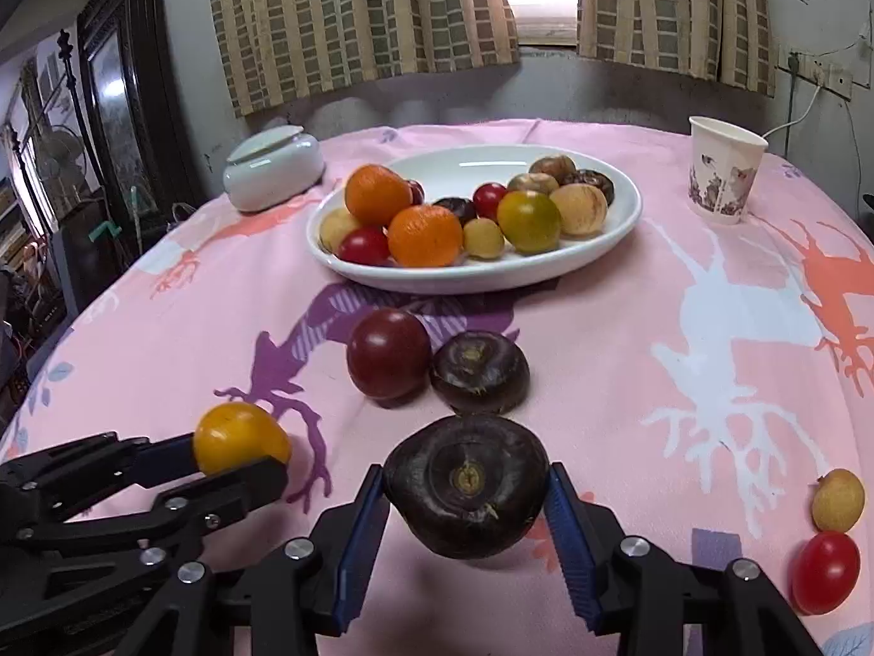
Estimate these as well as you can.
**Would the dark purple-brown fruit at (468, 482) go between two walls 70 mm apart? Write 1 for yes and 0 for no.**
1

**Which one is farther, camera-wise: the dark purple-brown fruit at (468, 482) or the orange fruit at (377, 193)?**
The orange fruit is further.

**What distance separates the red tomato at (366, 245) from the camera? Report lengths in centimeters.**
22.5 cm or so.

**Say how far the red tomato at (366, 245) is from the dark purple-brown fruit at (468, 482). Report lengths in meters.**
0.174 m

